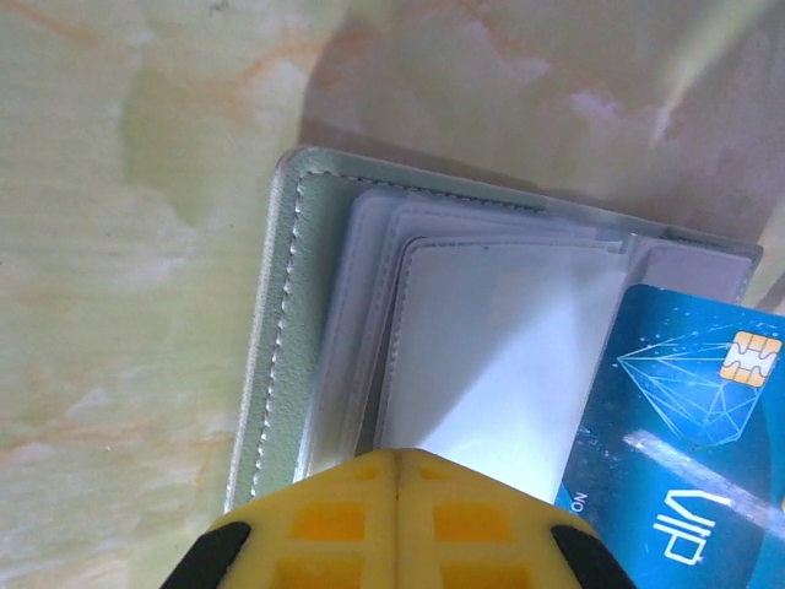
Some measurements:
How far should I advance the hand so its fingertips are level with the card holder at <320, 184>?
About 5 mm.
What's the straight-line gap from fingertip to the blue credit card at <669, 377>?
About 65 mm.
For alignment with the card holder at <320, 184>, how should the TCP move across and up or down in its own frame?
12 mm left, then 51 mm up.
